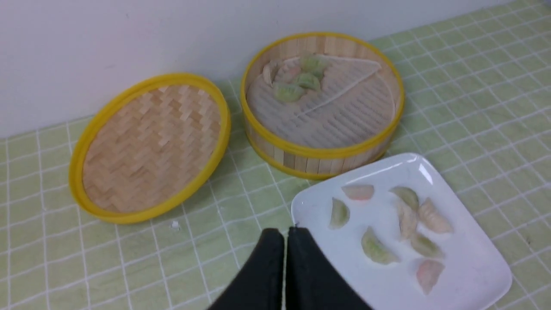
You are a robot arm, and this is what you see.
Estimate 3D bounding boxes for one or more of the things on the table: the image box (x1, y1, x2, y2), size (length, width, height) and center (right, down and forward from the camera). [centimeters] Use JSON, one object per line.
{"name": "bamboo steamer basket", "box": [69, 73, 230, 224], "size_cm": [26.0, 24.7, 8.1], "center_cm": [-19.2, -1.6, 59.3]}
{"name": "bamboo steamer basket", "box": [240, 32, 404, 179], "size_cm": [26.6, 25.2, 7.0], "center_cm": [7.4, -8.8, 64.7]}

